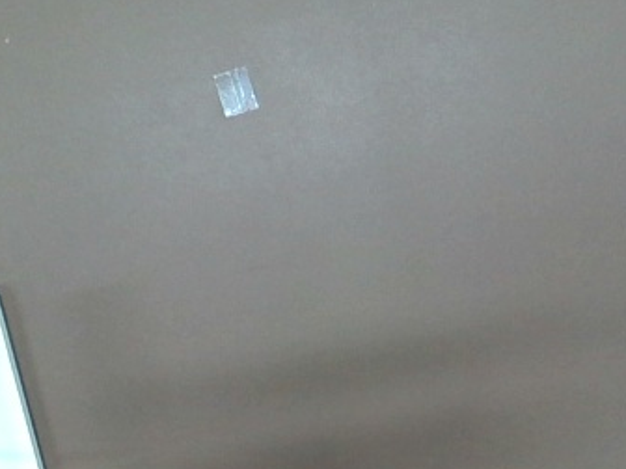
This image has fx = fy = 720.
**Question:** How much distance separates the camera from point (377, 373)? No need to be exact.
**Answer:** 53 centimeters

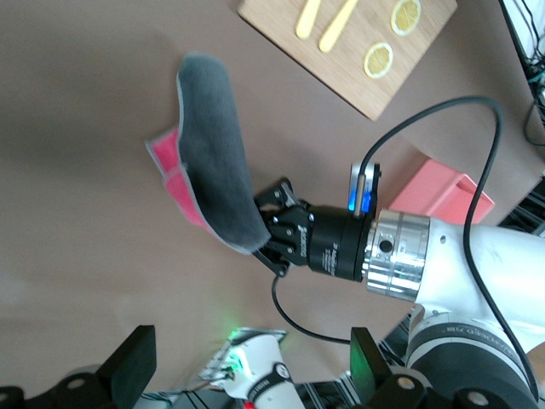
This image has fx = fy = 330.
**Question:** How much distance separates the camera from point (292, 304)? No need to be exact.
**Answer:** 94 centimeters

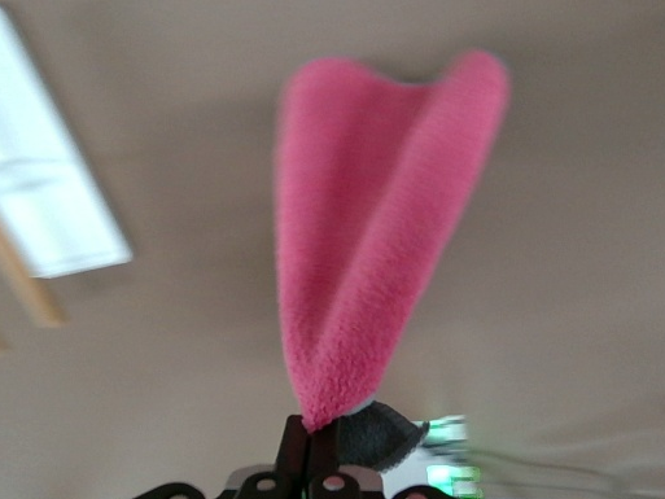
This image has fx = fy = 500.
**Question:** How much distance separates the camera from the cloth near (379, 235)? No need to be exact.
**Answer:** 20 centimeters

